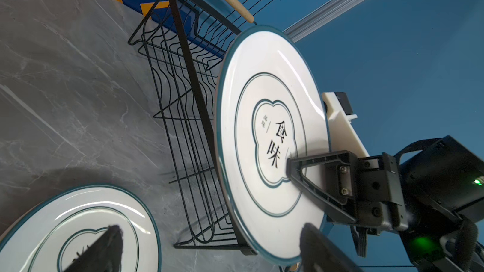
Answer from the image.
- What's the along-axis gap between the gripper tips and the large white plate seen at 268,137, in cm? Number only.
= 9.5
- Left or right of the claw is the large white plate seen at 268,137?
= right
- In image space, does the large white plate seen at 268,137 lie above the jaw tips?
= yes
